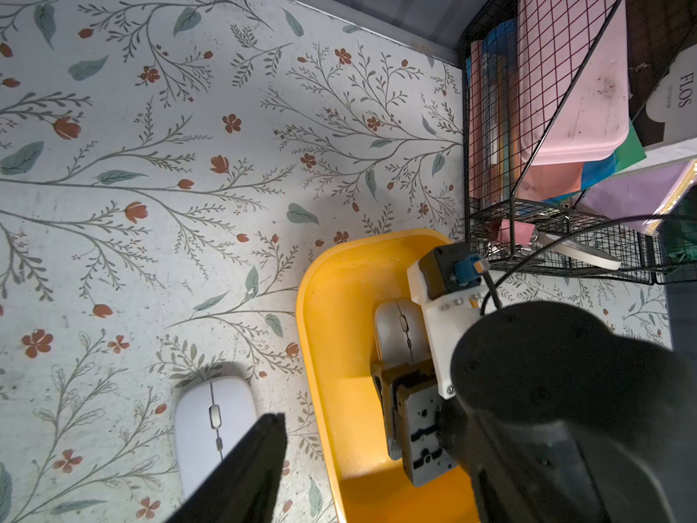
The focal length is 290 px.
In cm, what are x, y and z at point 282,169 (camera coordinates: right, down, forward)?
(-6.3, -8.3, 29.0)

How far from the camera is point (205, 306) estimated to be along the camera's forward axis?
0.257 metres

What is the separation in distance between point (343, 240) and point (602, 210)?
29.8 centimetres

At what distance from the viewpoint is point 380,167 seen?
12.77 inches

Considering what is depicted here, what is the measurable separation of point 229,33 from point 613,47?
0.351 metres

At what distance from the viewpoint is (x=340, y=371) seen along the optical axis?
0.268 metres

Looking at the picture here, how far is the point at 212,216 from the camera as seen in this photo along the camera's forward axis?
0.266m

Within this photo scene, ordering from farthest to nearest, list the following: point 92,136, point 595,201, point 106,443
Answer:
point 595,201
point 92,136
point 106,443

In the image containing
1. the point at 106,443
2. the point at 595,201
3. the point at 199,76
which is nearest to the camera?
the point at 106,443

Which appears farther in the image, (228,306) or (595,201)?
(595,201)

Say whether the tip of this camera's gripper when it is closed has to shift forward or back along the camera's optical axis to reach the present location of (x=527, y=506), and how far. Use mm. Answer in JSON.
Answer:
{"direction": "back", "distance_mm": 37}

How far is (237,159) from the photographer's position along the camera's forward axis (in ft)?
0.914

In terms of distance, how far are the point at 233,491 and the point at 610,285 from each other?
544mm

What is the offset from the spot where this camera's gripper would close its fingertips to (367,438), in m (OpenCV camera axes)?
(0.011, 0.102, 0.175)

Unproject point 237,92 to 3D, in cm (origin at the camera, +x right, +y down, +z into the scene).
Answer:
(-10.3, -14.9, 28.6)

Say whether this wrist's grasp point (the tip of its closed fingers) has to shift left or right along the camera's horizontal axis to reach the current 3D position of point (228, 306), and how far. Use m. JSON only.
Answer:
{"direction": "left", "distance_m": 0.110}

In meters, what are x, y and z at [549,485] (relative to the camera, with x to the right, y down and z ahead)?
(0.044, 0.046, 0.060)

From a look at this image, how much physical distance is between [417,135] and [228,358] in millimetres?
298

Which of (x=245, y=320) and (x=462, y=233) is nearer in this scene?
(x=245, y=320)

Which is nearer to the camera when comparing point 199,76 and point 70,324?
point 70,324

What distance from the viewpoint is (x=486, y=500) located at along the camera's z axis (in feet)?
0.260

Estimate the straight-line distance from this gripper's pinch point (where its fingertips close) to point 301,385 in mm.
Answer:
192

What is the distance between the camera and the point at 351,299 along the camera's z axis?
0.279 metres

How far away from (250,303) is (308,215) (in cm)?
9.4

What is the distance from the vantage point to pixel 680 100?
22.5 cm

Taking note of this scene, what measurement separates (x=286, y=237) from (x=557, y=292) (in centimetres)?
35.8

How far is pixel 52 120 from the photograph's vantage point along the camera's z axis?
0.788 feet
